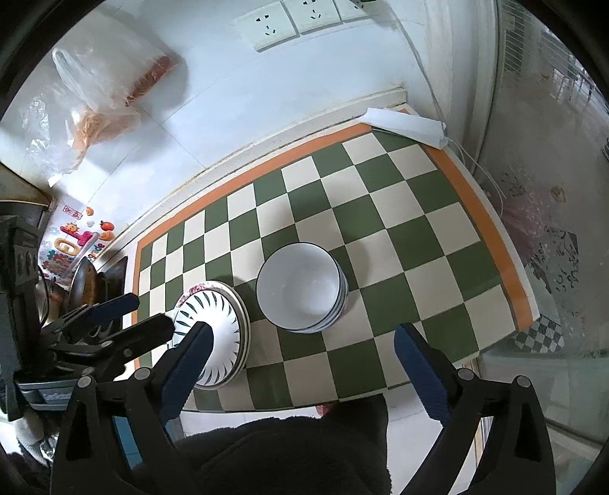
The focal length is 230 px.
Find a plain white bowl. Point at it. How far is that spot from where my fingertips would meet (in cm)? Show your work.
Where the fingertips would meet: pixel (306, 322), depth ≈ 12.9 cm
Plain white bowl: pixel (299, 279), depth ≈ 33.3 cm
Forward = object depth − fingertip depth = 33.3 − 12.9 = 20.4 cm
Right of the fingertips ≈ -0.8 cm
Down from the fingertips ≈ -0.6 cm
Straight-line distance = √(forward² + right² + down²) = √(20.4² + (-0.8)² + (-0.6)²) = 20.4 cm
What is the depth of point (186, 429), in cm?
113.3
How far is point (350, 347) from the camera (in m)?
0.333
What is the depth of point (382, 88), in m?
0.434
